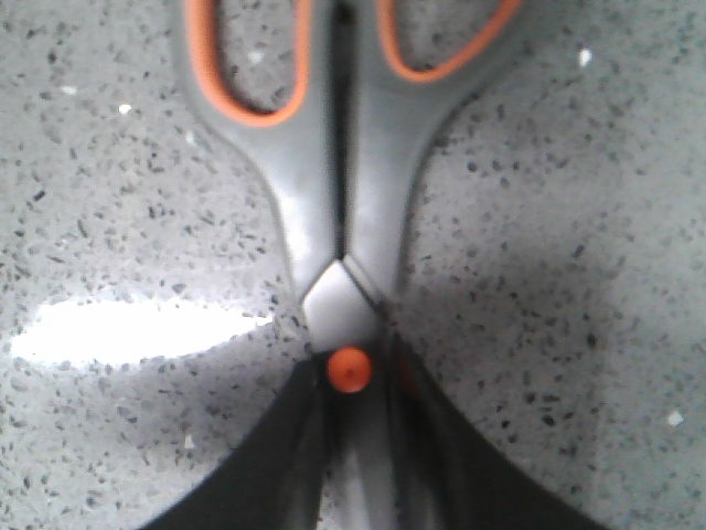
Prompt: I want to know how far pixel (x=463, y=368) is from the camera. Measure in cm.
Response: 12.3 cm, roughly.

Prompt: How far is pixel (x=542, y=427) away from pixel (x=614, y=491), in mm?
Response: Roughly 23 mm in a straight line.

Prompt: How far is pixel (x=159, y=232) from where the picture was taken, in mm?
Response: Looks like 120 mm.

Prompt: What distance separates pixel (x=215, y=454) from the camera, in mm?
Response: Somewhere near 125 mm.

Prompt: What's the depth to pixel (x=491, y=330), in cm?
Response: Depth: 12.2 cm.

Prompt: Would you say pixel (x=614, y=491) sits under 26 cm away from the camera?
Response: Yep.

